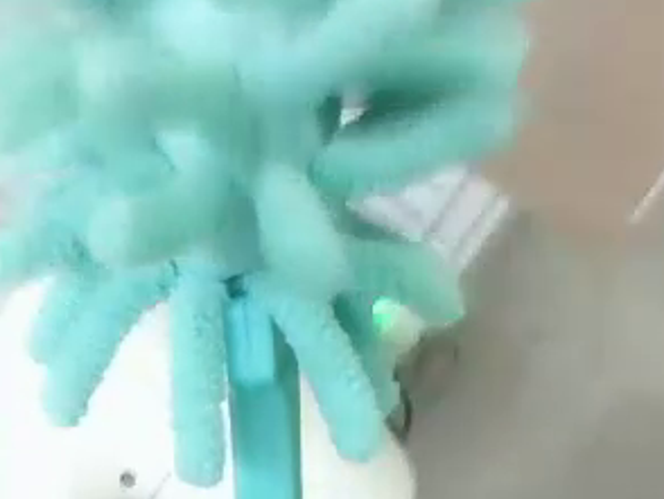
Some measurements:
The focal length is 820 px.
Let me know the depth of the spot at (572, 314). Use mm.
Approximately 1527 millimetres.
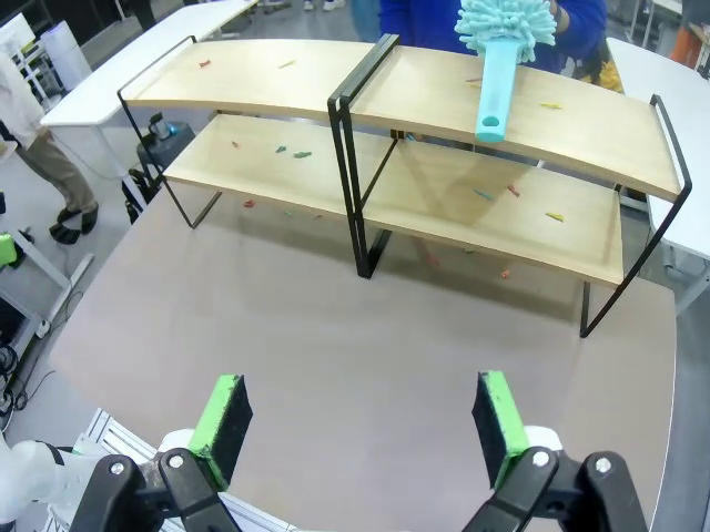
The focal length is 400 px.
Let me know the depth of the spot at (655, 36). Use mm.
Approximately 2507 millimetres.
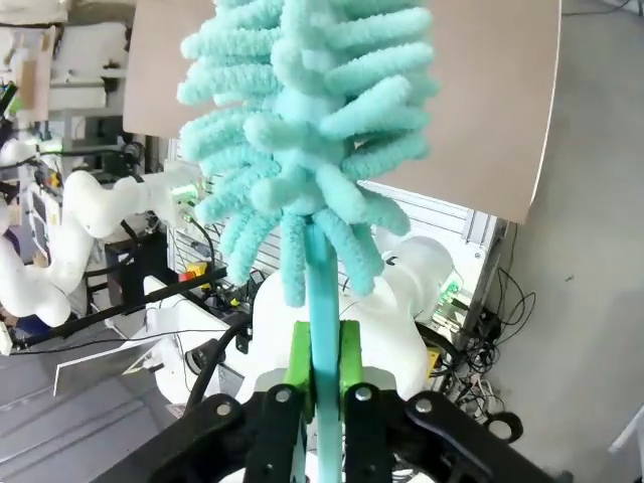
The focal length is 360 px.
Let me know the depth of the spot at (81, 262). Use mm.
Approximately 885 millimetres.
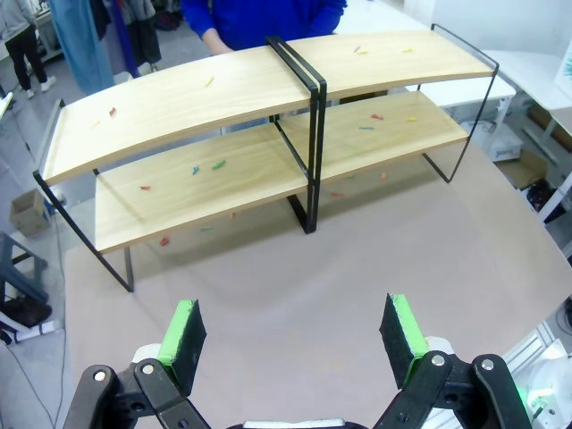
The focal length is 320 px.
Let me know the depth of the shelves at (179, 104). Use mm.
Approximately 430 millimetres.
